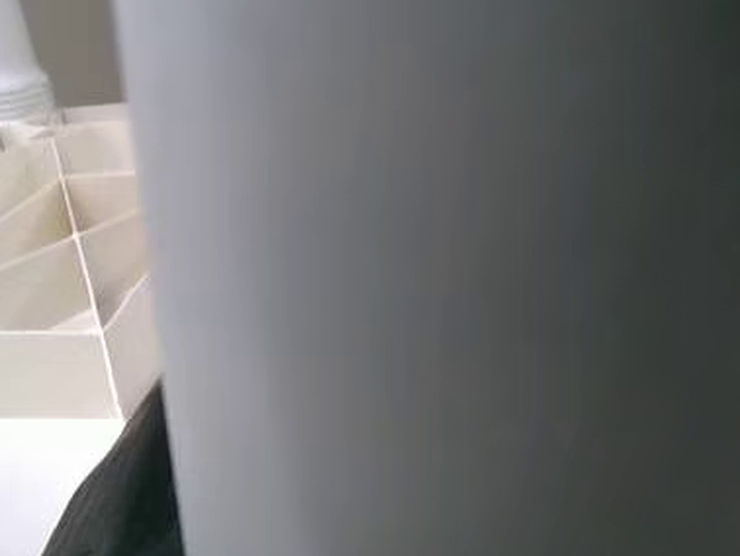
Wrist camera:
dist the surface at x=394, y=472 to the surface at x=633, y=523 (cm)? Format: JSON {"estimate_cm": 1.9}
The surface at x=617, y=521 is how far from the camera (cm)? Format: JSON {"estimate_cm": 6.2}
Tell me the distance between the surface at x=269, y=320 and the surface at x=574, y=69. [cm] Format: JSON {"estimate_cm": 3.0}
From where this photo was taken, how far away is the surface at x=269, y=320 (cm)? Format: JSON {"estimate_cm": 6.3}
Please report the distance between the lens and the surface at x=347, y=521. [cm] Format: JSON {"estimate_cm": 6.4}
